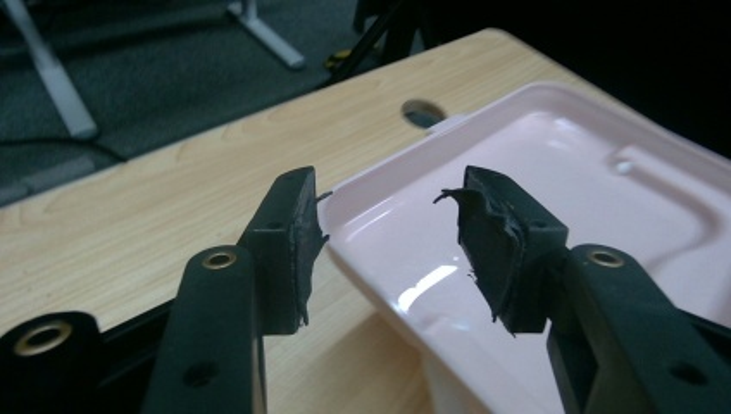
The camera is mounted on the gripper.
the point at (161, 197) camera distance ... 0.28 meters.
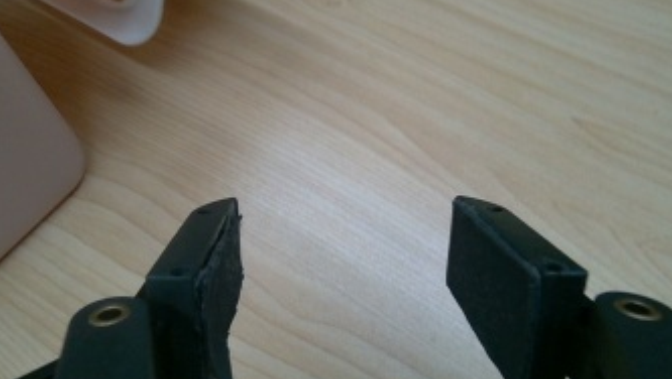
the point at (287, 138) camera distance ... 0.23 meters.
